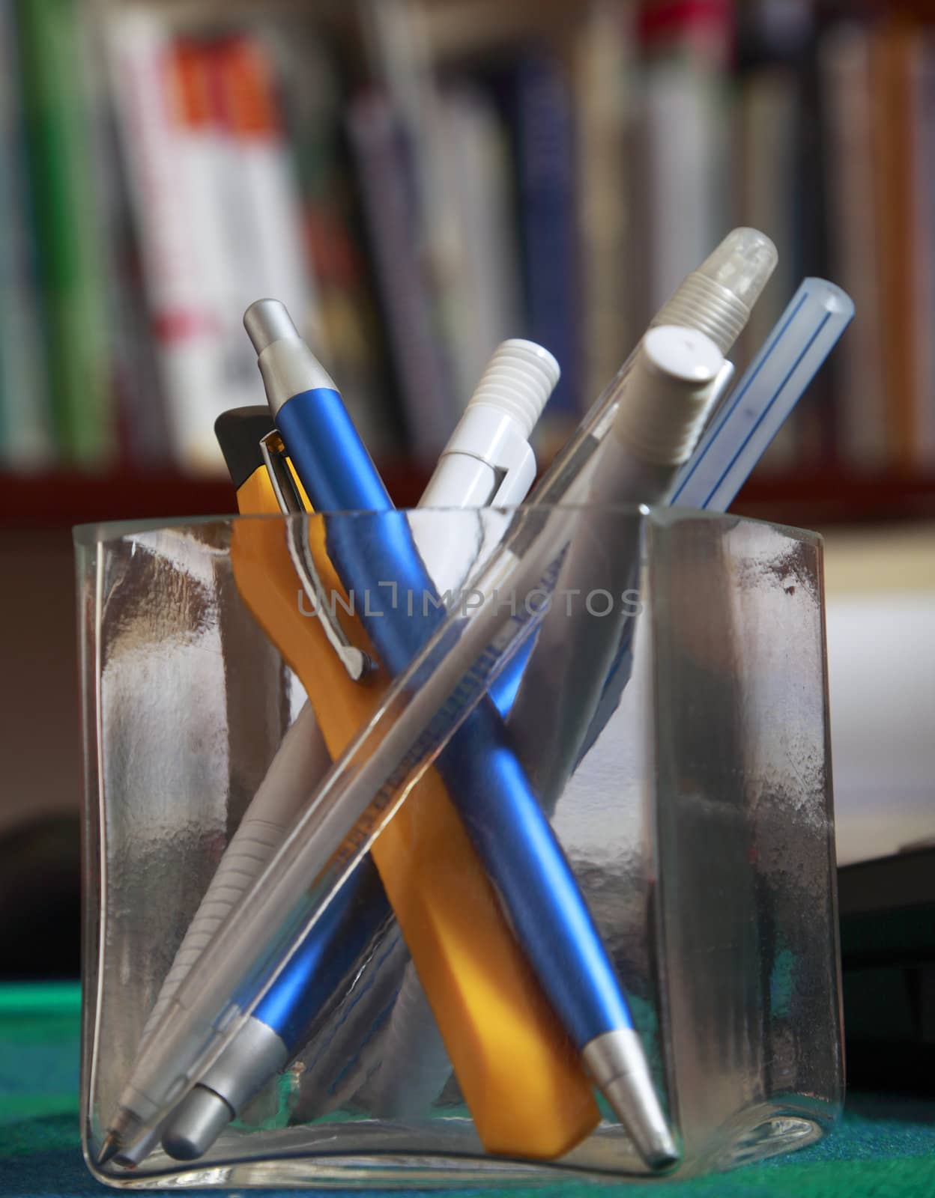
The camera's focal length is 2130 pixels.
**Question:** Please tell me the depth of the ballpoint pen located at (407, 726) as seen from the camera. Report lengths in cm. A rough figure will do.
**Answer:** The camera is 30 centimeters from the ballpoint pen located at (407, 726).

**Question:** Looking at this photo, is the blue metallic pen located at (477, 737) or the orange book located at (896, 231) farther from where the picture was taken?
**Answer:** That would be the orange book.

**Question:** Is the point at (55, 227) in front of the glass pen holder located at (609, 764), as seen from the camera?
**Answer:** no

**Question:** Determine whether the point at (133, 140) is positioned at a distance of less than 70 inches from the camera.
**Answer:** yes

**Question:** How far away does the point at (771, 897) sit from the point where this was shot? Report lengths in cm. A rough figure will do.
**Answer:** It's roughly 32 centimeters from the lens.

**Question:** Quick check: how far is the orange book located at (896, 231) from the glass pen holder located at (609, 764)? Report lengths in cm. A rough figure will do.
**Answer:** Approximately 55 centimeters.

